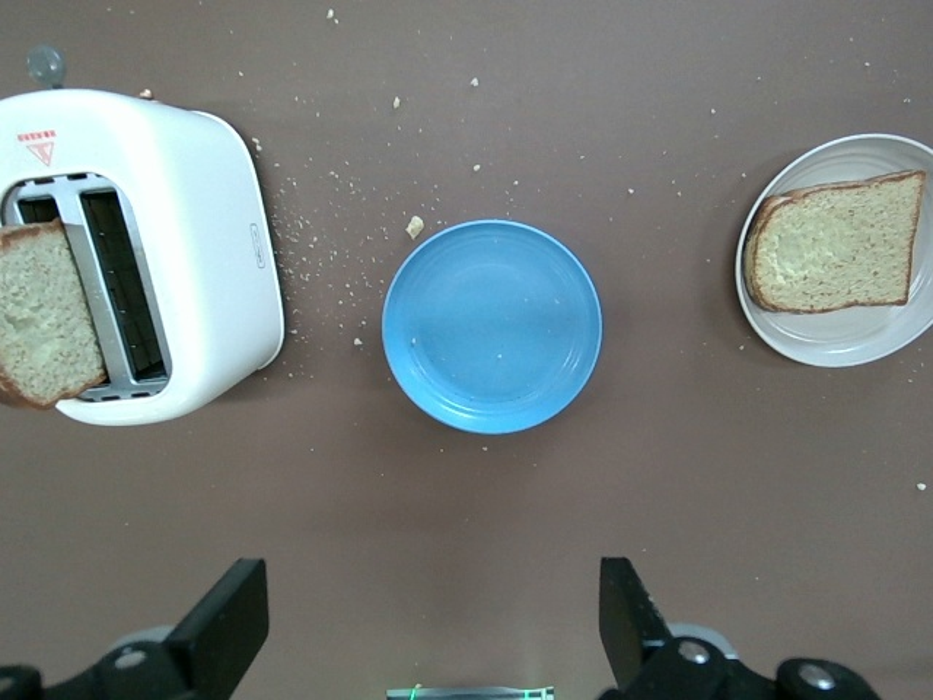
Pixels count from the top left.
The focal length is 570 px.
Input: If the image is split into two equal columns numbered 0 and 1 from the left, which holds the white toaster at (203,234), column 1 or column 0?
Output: Column 0
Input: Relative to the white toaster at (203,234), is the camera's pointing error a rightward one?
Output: Yes
